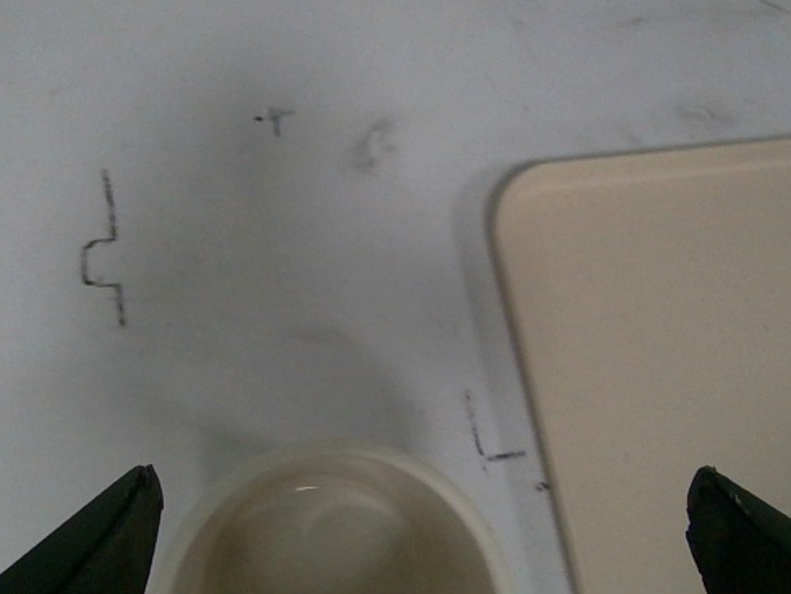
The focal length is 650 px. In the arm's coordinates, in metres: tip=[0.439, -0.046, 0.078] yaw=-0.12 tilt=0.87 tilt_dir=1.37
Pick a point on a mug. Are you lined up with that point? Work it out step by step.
Mug: pixel (339, 588)
Where the gripper would land, going straight down: (324, 525)
Offset right in the picture ≈ 0.007 m
Offset up in the picture ≈ -0.022 m
Picture right, in the arm's axes = (cos(yaw), sin(yaw)) = (cos(-0.12), sin(-0.12)) = (0.993, -0.120)
Picture up, in the arm's axes = (-sin(yaw), cos(yaw)) = (0.120, 0.993)
Move = offset right * picture right + offset up * picture up = 0.007 * (0.993, -0.120) + (-0.022) * (0.120, 0.993) = (0.004, -0.023) m
Target = tip + move = (0.439, -0.046) + (0.004, -0.023) = (0.443, -0.069) m
Distance to move = sqrt(0.004^2 + (-0.023)^2) = 0.023 m
Lined up (within 0.02 m)? 0.023 >= 0.02, so no
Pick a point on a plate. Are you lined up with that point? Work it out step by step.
Plate: pixel (710, 393)
Where the gripper would land, going straight down: (324, 525)
Offset right in the picture ≈ 0.166 m
Offset up in the picture ≈ 0.059 m
Picture right, in the arm's axes = (cos(yaw), sin(yaw)) = (cos(-0.12), sin(-0.12)) = (0.993, -0.120)
Picture up, in the arm's axes = (-sin(yaw), cos(yaw)) = (0.120, 0.993)
Move = offset right * picture right + offset up * picture up = 0.166 * (0.993, -0.120) + 0.059 * (0.120, 0.993) = (0.172, 0.039) m
Target = tip + move = (0.439, -0.046) + (0.172, 0.039) = (0.611, -0.007) m
Distance to move = sqrt(0.172^2 + 0.039^2) = 0.176 m
Lined up (within 0.02 m)? 0.176 >= 0.02, so no
